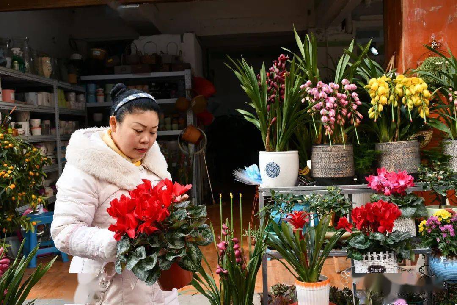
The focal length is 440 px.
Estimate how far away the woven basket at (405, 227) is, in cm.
209.8
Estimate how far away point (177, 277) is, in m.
1.272
